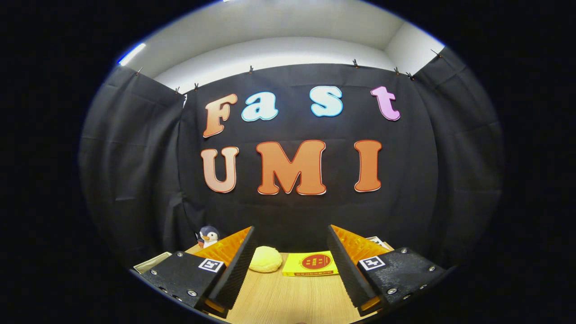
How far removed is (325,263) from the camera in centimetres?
49.4

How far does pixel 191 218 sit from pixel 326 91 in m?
1.403

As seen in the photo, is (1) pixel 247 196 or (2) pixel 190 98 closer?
(1) pixel 247 196

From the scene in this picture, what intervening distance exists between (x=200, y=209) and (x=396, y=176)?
4.390ft

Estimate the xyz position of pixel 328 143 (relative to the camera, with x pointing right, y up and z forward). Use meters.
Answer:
(0.189, 0.149, 0.758)

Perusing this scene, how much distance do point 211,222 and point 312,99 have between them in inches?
45.89

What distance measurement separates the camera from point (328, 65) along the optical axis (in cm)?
78.5

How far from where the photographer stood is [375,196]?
0.710 m

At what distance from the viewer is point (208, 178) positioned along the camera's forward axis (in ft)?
2.904

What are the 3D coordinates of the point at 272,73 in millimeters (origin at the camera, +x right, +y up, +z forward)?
(-144, 780, 849)

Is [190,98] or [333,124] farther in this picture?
[190,98]

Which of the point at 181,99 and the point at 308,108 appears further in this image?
the point at 181,99

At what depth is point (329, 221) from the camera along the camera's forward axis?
73.9 cm

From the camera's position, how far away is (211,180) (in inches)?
34.62

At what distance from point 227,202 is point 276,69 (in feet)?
3.670

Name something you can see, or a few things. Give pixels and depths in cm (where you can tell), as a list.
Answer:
- wooden table (279, 301)
- small penguin toy (208, 236): 55.2 cm

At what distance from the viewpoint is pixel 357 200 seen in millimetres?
723

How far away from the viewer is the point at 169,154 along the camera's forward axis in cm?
85.6
